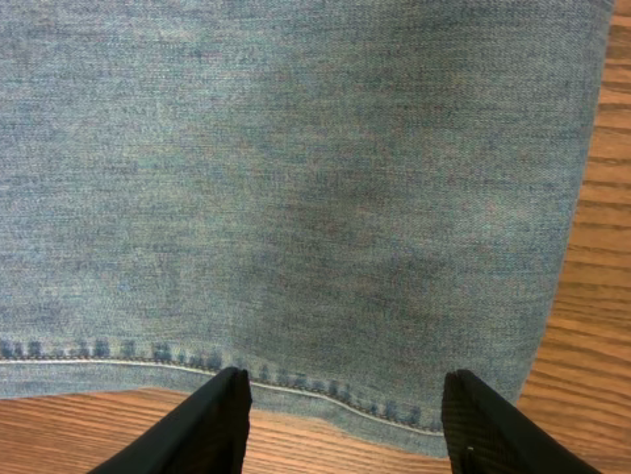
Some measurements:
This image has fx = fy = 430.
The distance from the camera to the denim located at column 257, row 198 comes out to 7.3 inches.
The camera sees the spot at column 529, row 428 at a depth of 2.5 inches.
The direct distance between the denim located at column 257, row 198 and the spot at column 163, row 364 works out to 4.0 inches.
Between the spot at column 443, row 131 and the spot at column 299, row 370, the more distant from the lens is the spot at column 299, row 370.
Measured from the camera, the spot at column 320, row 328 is 8.0 inches away.
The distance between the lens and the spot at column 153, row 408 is 9.0 inches.
